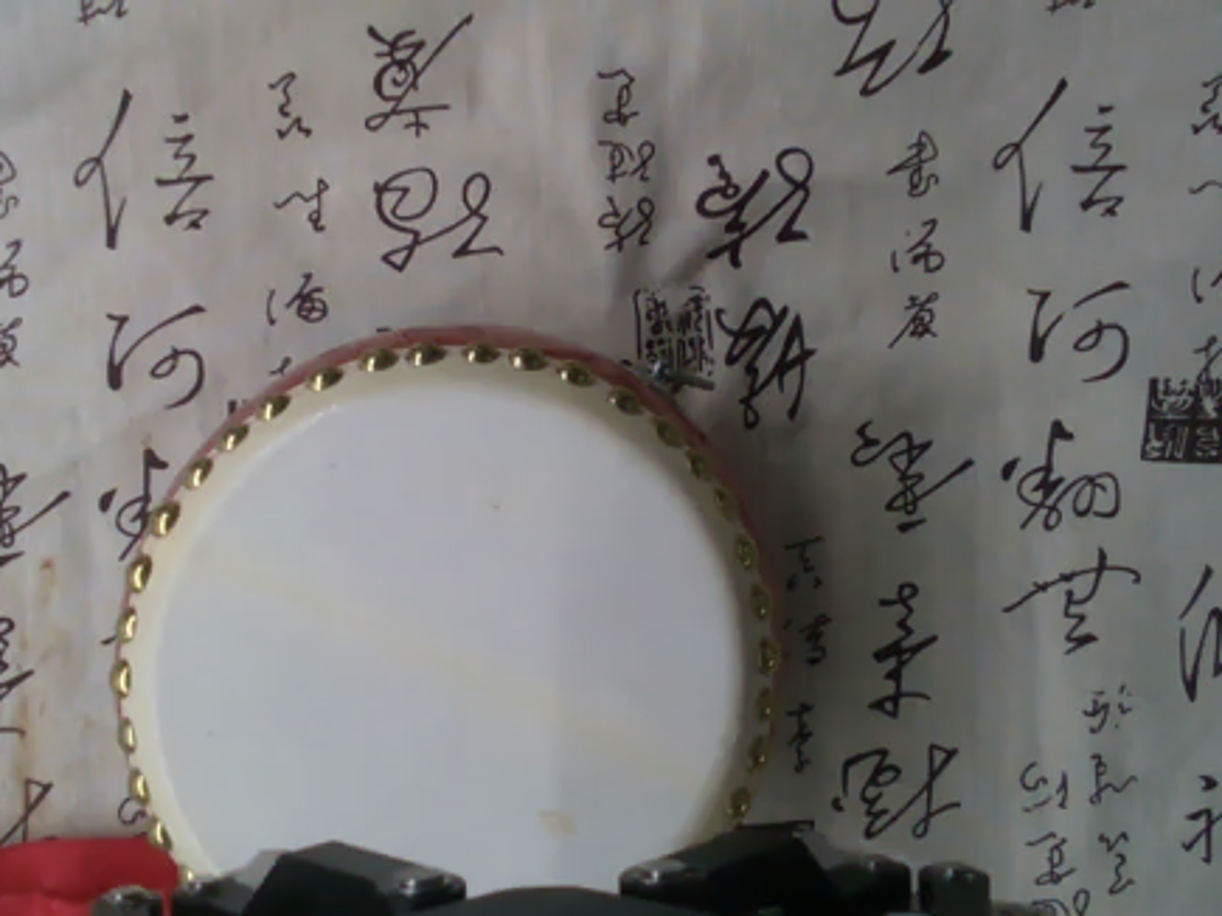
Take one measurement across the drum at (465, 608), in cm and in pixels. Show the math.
Actual span ≈ 15.8 cm
Edges: (128, 586), (775, 630)
Span in pixels = √((775 - 128)² + (630 - 586)²) = 648 px
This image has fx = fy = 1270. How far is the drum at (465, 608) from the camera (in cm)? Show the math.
Distance = focal length × actual span / span in pixels = 1270 × 15.8 / 648 = 31.0 cm
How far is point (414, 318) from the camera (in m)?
0.413
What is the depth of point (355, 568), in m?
0.301
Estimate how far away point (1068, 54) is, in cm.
41.0
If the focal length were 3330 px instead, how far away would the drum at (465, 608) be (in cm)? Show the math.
Distance = focal length × actual span / span in pixels = 3330 × 15.8 / 648 = 81.2 cm
